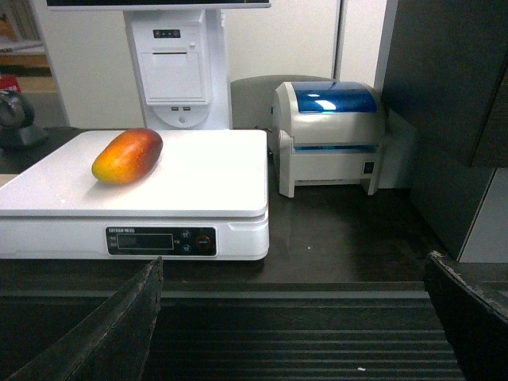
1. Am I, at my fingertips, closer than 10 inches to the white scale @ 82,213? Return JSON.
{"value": false}
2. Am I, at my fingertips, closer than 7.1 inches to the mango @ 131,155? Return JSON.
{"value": false}
